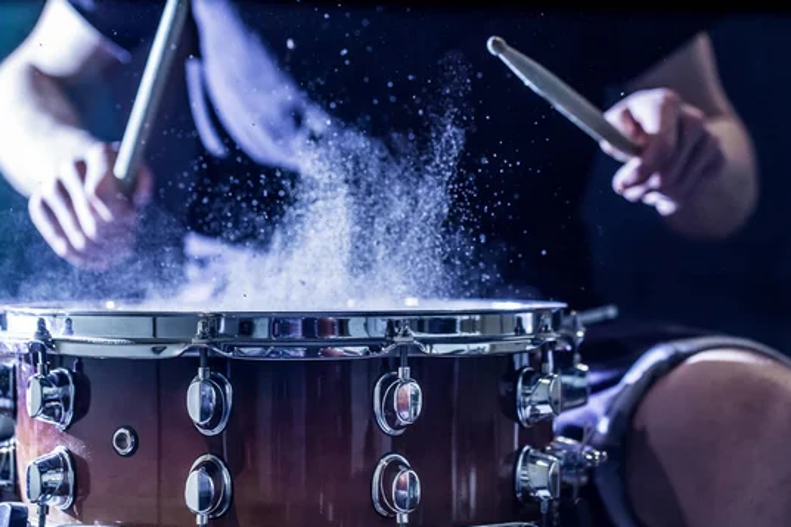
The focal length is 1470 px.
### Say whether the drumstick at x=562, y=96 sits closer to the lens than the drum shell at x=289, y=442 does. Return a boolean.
False

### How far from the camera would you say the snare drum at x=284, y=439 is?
Maybe 3.1 ft.

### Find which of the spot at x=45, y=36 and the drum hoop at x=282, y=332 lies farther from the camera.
The spot at x=45, y=36 is the farther one.

